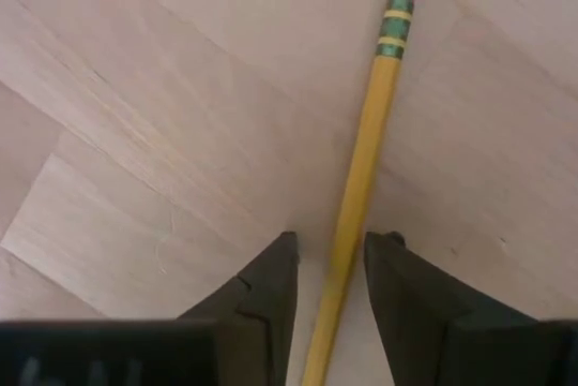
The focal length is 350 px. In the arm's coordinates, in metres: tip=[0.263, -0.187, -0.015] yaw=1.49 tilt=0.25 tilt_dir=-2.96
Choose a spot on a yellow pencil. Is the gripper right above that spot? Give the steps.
Yellow pencil: pixel (375, 118)
Where the gripper would land: (336, 250)
Offset right in the image ≈ 0.009 m
Offset up in the image ≈ 0.040 m
Image right, in the arm's axes = (cos(yaw), sin(yaw)) = (cos(1.49), sin(1.49)) = (0.081, 0.997)
Image up, in the arm's axes = (-sin(yaw), cos(yaw)) = (-0.997, 0.081)
Move = offset right × image right + offset up × image up = 0.009 × (0.081, 0.997) + 0.040 × (-0.997, 0.081) = (-0.039, 0.012) m
New position = tip + move = (0.263, -0.187) + (-0.039, 0.012) = (0.224, -0.175) m
Distance to move = √((-0.039)² + 0.012²) = 0.041 m
Lined up (within 0.02 m)? 0.041 ≥ 0.02, so no
